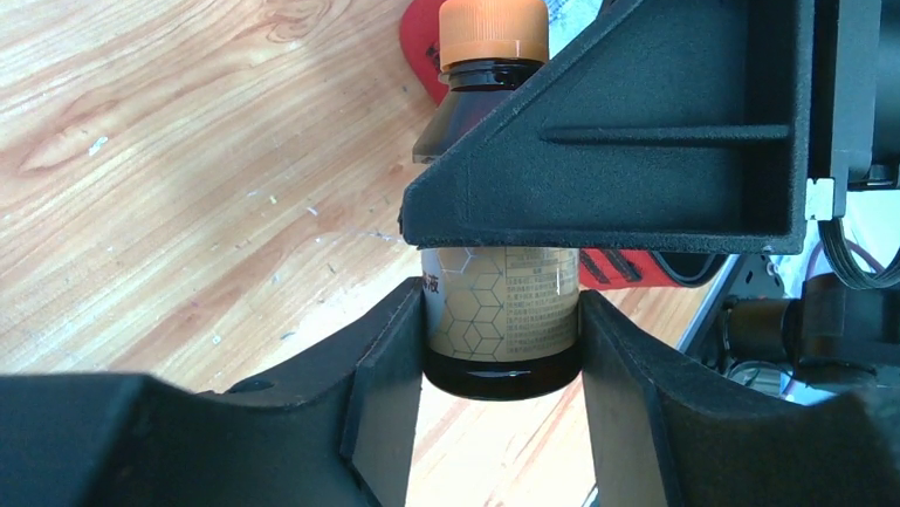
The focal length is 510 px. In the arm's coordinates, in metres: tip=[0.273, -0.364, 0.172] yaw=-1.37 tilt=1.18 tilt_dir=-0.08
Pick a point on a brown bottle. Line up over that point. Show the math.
Brown bottle: at (501, 290)
Spot straight below the gripper: (502, 294)
Error right in the picture ≈ -0.017 m
Error up in the picture ≈ -0.003 m
Picture right, in the arm's axes = (cos(yaw), sin(yaw)) = (cos(-1.37), sin(-1.37)) = (0.199, -0.980)
Picture up, in the arm's axes = (-sin(yaw), cos(yaw)) = (0.980, 0.199)
Move = error right * picture right + error up * picture up = -0.017 * (0.199, -0.980) + (-0.003) * (0.980, 0.199) = (-0.006, 0.016) m
New position = tip + move = (0.273, -0.364) + (-0.006, 0.016) = (0.267, -0.348) m
Length of the move = sqrt((-0.006)^2 + 0.016^2) = 0.017 m
Lined up to begin with (within 0.02 m)? 0.017 < 0.02, so yes
